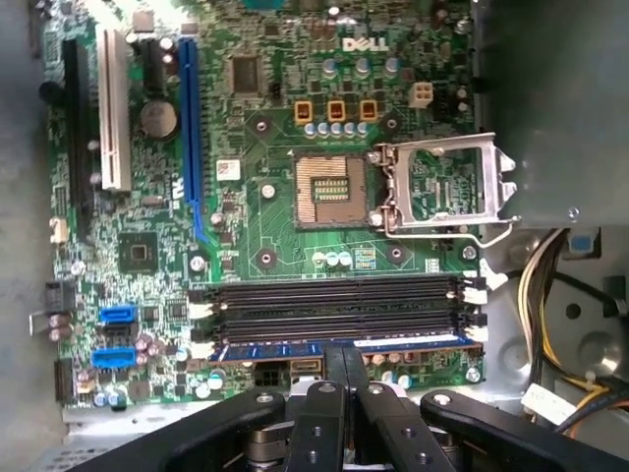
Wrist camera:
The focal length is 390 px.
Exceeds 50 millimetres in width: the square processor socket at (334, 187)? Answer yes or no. no
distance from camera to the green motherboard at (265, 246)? I'd estimate 22.2 centimetres.
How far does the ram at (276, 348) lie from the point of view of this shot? Maybe 20.4 centimetres.
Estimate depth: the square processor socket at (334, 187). It's roughly 22.2 centimetres from the lens.
